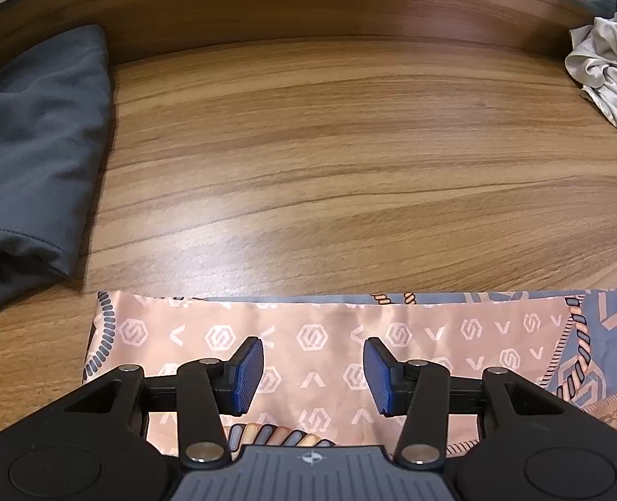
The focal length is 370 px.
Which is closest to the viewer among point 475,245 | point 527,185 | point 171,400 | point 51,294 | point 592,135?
point 171,400

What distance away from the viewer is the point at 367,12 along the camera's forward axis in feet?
1.307

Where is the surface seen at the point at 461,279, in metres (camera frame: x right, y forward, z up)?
(0.110, 0.250, -0.020)

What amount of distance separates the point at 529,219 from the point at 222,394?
0.303m

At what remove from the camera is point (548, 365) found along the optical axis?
0.714ft

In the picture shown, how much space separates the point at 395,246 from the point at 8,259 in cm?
28.1

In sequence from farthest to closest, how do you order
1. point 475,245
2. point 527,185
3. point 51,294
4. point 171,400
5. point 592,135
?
1. point 592,135
2. point 527,185
3. point 475,245
4. point 51,294
5. point 171,400

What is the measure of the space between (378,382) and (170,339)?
5.67 inches

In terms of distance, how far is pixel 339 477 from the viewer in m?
0.054

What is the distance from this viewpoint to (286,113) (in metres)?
0.325

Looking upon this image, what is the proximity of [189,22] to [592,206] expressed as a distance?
497 mm

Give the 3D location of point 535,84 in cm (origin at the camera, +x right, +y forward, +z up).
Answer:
(33.6, 43.2, 24.9)

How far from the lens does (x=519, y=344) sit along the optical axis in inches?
8.88

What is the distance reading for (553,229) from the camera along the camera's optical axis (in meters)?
0.286

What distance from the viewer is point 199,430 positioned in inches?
2.61

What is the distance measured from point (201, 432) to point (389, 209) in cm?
23.6

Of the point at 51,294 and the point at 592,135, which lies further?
the point at 592,135

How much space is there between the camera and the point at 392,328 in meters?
0.224

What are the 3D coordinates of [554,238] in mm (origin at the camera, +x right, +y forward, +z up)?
(223, 280, 12)

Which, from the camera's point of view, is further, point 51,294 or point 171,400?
point 51,294

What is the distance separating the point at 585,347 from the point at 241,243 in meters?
0.281

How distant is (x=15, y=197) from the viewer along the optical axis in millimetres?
194
